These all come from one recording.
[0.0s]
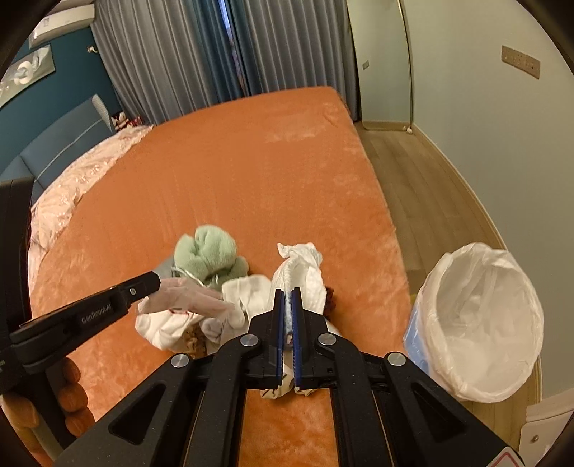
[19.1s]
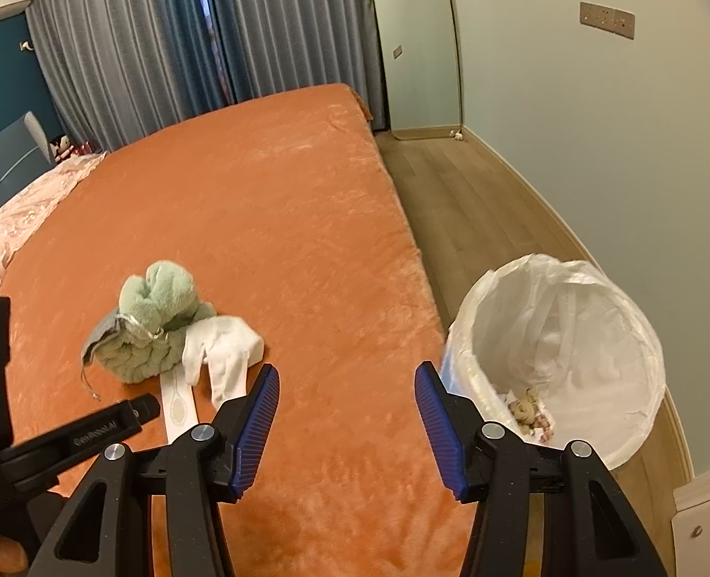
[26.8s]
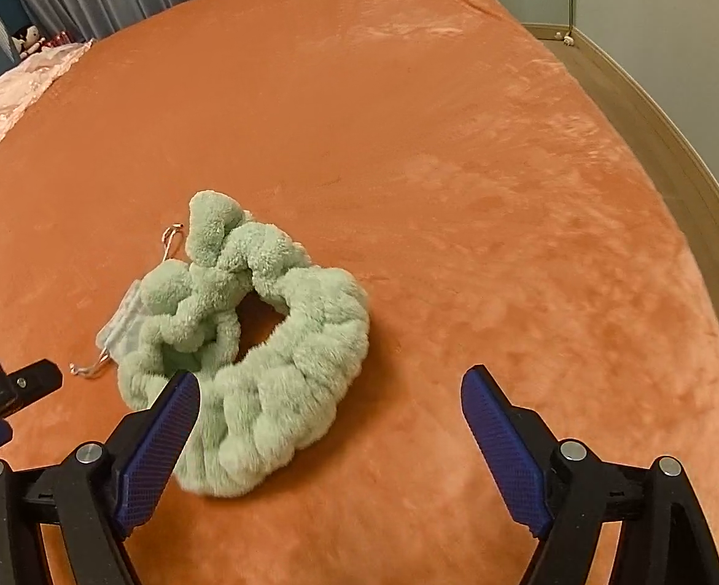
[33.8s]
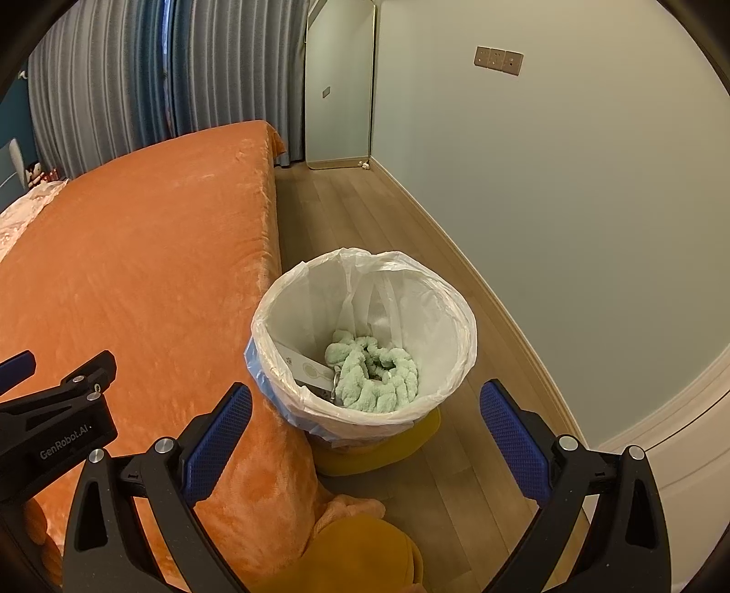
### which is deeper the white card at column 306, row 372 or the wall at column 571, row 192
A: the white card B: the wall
B: the wall

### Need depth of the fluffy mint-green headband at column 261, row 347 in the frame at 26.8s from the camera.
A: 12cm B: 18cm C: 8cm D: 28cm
B: 18cm

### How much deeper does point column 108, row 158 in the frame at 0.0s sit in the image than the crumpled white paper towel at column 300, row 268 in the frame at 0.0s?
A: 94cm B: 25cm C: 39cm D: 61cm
A: 94cm

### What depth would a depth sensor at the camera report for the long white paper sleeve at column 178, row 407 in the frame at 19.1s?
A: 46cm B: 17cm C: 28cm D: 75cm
C: 28cm

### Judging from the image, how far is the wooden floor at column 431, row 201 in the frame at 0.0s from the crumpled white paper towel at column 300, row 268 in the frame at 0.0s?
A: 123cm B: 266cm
A: 123cm

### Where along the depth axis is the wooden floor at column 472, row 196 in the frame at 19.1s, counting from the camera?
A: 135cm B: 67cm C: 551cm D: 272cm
A: 135cm

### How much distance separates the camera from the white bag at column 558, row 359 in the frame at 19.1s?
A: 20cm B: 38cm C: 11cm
B: 38cm

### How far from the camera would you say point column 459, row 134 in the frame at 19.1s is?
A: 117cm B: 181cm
B: 181cm

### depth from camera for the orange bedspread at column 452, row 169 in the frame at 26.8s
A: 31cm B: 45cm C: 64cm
A: 31cm

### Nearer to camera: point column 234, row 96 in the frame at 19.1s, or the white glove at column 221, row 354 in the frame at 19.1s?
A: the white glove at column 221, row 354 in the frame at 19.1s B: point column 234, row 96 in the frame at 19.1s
A: the white glove at column 221, row 354 in the frame at 19.1s

